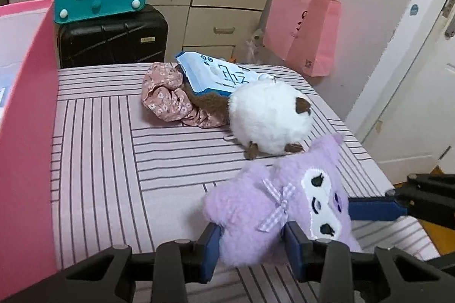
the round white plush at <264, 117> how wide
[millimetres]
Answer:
Approximately 79 millimetres.
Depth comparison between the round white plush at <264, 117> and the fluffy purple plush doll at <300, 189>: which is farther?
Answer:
The round white plush lies farther out.
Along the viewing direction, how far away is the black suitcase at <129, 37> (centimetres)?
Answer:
Depth: 74.5 centimetres.
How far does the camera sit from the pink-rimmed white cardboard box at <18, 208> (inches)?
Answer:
4.2 inches, roughly.
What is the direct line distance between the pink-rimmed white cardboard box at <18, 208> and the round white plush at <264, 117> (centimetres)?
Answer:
I'd say 21.0 centimetres.
